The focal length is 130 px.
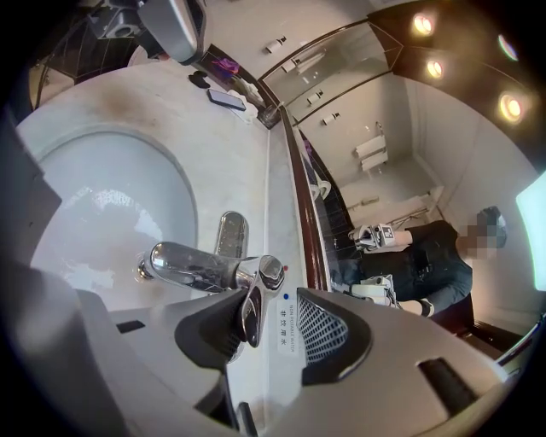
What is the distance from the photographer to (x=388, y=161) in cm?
123.5

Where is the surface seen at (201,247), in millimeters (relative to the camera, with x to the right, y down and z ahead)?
(-116, 44, 188)

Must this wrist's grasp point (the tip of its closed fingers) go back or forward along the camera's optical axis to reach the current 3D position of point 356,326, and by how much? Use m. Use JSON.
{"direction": "back", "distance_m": 0.062}

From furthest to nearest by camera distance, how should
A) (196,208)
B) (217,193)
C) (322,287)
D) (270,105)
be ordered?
1. (270,105)
2. (217,193)
3. (196,208)
4. (322,287)

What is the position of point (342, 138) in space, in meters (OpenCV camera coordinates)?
(0.694, -0.820, 1.098)

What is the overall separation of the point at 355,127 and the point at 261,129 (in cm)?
104.6

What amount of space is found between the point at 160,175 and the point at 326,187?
1.51 meters

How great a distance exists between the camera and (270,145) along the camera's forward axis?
53.4 centimetres

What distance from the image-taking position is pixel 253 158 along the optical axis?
41.0 centimetres

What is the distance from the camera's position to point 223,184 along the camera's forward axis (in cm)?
27.1

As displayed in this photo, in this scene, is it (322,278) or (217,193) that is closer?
(322,278)

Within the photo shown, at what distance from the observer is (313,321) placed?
0.251 ft

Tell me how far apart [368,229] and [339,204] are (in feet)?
4.40

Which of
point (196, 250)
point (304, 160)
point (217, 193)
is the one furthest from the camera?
point (304, 160)

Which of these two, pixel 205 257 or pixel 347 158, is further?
pixel 347 158

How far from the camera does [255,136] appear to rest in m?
0.48

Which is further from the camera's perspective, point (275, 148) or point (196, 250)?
point (275, 148)

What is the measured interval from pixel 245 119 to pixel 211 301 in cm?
61.7

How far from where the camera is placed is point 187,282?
9.0 cm

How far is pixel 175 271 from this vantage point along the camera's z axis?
0.266ft

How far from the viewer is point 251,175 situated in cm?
36.3

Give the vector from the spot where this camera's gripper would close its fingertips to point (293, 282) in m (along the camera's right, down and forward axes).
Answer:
(0.040, 0.059, 0.109)

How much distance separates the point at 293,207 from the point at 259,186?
0.14 m

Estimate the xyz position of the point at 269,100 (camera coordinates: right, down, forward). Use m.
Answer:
(-0.034, -0.788, 0.675)

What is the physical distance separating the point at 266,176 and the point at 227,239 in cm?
27.5

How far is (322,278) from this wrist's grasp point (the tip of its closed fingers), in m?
0.12

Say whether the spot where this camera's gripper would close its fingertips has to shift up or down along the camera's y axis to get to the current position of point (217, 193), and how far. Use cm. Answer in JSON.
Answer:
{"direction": "up", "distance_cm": 10.6}
